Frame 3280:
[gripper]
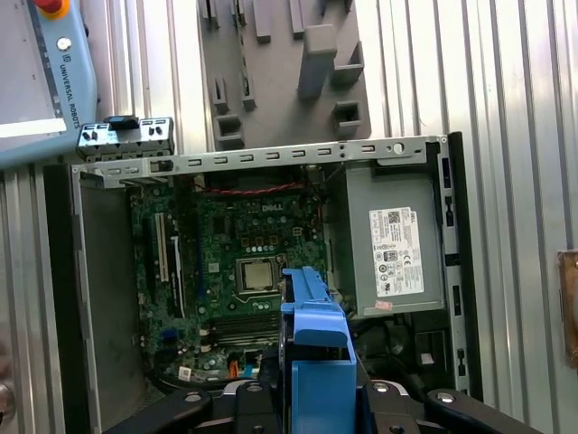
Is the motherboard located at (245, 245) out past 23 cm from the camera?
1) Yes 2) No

1

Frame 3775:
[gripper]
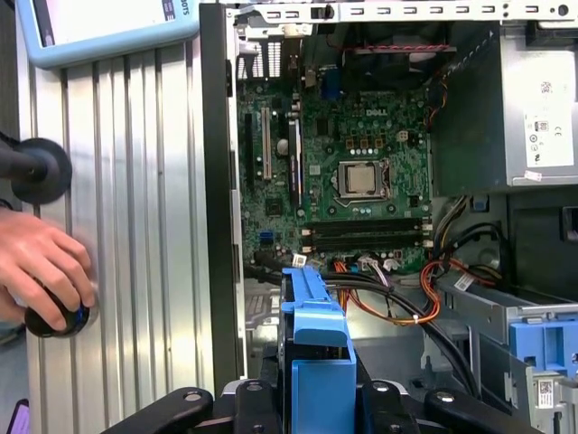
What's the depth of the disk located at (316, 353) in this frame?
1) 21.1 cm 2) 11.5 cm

2

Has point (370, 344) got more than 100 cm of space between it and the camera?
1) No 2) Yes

1

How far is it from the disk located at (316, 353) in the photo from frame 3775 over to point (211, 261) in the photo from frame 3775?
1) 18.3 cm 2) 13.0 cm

1

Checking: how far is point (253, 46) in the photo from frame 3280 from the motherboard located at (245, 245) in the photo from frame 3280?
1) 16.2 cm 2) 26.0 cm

2

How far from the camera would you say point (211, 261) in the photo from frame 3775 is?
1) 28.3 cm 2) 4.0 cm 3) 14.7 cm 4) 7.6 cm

1

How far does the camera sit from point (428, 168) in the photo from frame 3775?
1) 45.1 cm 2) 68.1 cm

1

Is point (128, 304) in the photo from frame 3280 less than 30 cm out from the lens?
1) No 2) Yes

1

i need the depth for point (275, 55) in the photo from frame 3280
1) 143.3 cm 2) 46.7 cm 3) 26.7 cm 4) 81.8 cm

2

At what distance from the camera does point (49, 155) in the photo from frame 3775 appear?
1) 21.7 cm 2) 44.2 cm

2

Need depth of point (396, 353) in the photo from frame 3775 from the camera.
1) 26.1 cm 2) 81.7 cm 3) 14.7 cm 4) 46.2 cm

4

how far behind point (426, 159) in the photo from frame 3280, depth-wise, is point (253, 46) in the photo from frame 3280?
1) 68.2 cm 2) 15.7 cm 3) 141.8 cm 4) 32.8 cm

2

